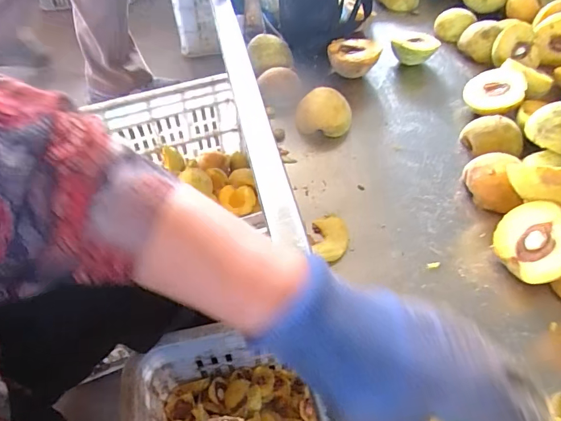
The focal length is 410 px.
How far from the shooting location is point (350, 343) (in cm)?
18.1

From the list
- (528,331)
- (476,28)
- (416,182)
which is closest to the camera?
(528,331)

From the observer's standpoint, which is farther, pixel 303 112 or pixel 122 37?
pixel 122 37

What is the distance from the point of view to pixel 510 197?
1.234 feet

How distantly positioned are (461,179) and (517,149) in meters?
0.066

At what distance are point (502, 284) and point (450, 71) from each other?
1.090 ft

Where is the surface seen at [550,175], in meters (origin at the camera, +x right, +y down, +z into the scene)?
(0.214, -0.028, 0.324)

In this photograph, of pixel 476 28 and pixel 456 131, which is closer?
pixel 456 131

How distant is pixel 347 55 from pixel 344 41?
0.140 ft

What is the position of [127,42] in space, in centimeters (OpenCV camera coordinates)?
(-40.7, -44.7, 108.4)

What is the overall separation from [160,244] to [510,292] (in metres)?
0.295

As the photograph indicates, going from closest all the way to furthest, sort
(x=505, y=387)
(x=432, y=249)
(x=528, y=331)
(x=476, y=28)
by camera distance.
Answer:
(x=505, y=387) < (x=528, y=331) < (x=432, y=249) < (x=476, y=28)

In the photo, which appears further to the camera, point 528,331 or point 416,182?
point 416,182

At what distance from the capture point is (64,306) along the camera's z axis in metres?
0.370

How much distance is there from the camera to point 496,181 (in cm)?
37.9

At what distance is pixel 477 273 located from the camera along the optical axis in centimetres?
35.3

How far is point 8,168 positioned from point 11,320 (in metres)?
0.226

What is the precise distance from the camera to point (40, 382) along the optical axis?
0.372 meters

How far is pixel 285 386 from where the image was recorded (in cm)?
53.1

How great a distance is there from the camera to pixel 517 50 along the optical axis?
0.536m

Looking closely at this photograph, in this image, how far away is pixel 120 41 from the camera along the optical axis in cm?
109.6

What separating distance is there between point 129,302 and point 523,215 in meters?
0.362

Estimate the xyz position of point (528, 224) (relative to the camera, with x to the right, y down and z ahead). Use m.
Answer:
(0.206, 0.012, 0.339)
